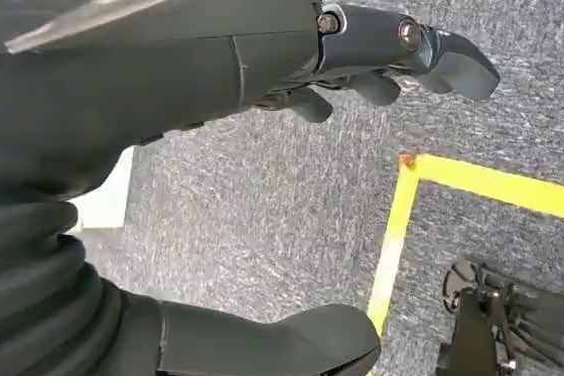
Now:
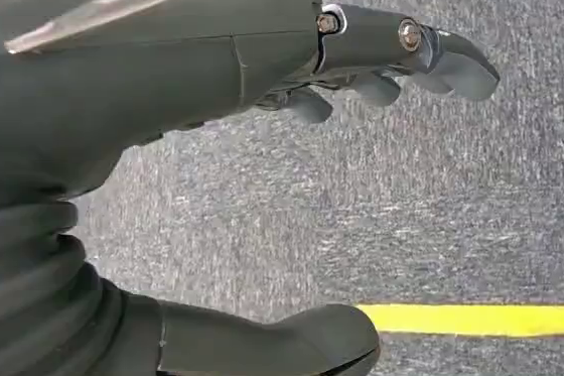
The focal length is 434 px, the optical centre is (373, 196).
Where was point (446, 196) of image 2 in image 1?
[554, 58]
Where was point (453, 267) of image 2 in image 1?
[537, 138]
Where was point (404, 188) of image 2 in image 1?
[508, 39]
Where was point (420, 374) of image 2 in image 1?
[470, 233]
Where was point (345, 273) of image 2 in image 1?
[421, 119]
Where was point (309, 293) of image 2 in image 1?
[380, 132]
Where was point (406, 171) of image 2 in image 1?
[516, 21]
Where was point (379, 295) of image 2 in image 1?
[450, 149]
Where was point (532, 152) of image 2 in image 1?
out of view
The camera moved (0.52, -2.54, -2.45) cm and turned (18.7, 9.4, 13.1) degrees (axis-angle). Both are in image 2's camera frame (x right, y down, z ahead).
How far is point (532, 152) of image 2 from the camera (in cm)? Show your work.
Same point in image 1: out of view, so can't triangulate
Depth ≈ 62.1 cm
